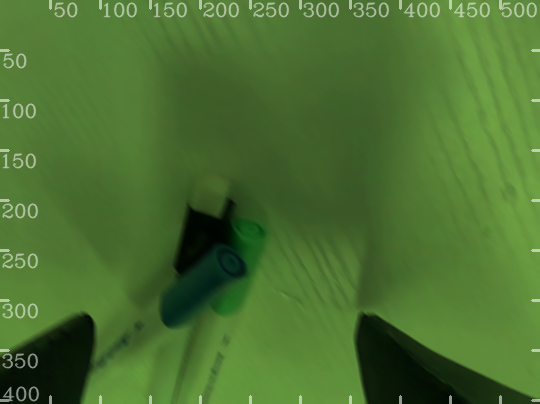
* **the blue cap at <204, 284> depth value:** 13.2cm
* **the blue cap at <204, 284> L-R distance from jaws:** 0.7cm to the left
